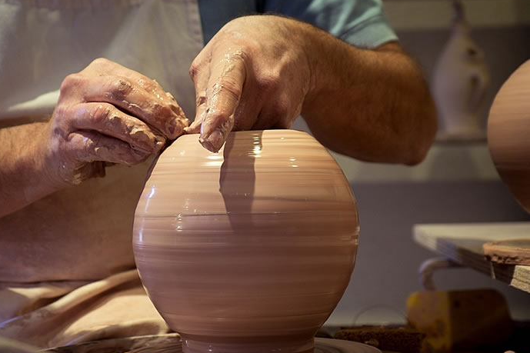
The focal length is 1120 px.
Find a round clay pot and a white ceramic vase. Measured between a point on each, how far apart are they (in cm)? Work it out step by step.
Round clay pot: at (246, 245), depth ≈ 97.3 cm
White ceramic vase: at (461, 84), depth ≈ 227.8 cm
Difference in the image plane ≈ 56.3 cm
Depth difference = 227.8 - 97.3 = 130.5 cm
Distance = sqrt(difference in the image plane^2 + depth difference^2) = sqrt(56.3^2 + 130.5^2) = 142.1 cm
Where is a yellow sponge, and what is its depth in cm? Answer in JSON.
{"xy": [459, 318], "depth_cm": 131.9}
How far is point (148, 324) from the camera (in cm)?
124.0
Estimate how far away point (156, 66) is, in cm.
137.7
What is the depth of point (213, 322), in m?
1.00
